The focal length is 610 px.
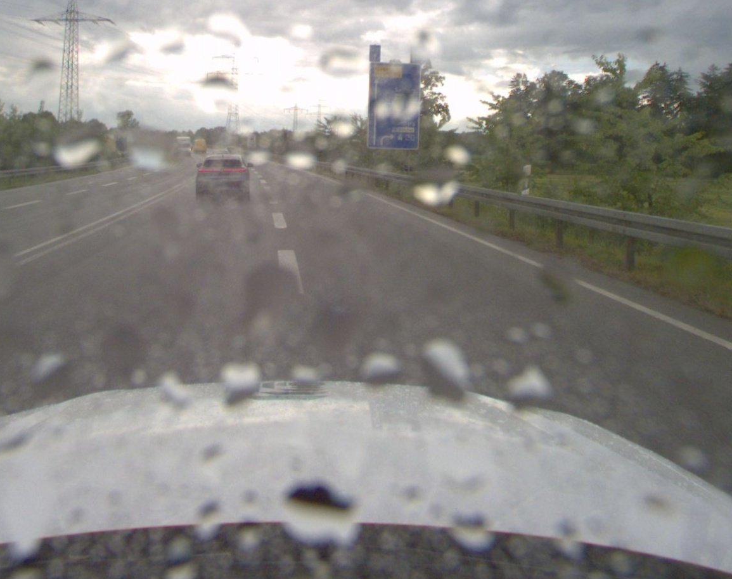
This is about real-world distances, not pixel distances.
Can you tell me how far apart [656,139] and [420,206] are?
7568 mm

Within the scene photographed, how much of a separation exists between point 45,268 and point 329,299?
13.7 ft

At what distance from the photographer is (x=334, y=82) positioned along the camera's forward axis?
31932 mm

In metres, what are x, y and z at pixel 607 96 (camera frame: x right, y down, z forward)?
(7.23, -5.78, 19.15)

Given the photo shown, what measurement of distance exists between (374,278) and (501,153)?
2149 centimetres

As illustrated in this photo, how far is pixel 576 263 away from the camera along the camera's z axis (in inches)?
354

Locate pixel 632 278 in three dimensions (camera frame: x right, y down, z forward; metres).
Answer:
(3.06, -0.19, 7.95)

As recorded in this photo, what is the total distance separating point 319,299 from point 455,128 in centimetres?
3395

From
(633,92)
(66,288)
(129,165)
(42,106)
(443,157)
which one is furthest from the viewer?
(129,165)

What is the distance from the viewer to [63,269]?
7894 millimetres

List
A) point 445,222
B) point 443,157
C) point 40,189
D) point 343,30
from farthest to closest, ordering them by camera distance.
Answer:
1. point 443,157
2. point 343,30
3. point 40,189
4. point 445,222

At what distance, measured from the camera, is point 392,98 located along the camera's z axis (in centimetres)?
3237

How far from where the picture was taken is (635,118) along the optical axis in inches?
741

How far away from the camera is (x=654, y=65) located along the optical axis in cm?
1887

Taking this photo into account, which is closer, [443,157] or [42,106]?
[443,157]

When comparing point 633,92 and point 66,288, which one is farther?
point 633,92

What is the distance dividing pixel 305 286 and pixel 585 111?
631 inches

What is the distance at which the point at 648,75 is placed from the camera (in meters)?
19.1

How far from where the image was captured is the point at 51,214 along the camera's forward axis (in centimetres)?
1487

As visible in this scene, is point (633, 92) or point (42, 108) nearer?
point (633, 92)

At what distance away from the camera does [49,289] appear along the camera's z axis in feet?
22.2

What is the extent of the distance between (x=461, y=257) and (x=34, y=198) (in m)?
17.3

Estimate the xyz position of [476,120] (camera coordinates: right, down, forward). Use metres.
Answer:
(5.19, -7.80, 29.04)
